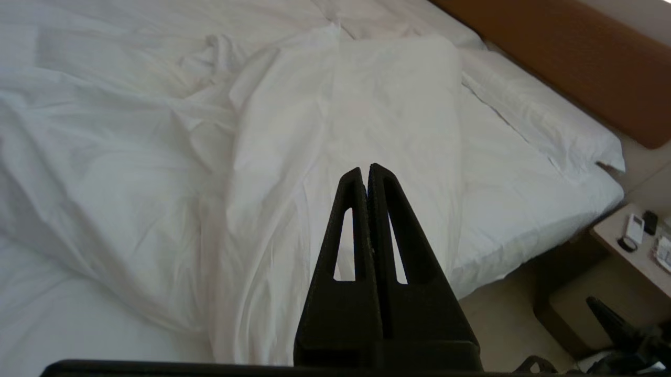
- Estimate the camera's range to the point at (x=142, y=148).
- Looks like 46 cm.
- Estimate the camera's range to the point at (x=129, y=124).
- Looks like 48 cm.
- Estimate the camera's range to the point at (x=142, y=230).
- Looks like 40 cm.
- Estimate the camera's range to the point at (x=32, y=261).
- Looks like 43 cm.
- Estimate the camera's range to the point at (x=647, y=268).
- Looks like 109 cm.
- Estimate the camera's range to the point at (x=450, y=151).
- Looks like 79 cm.
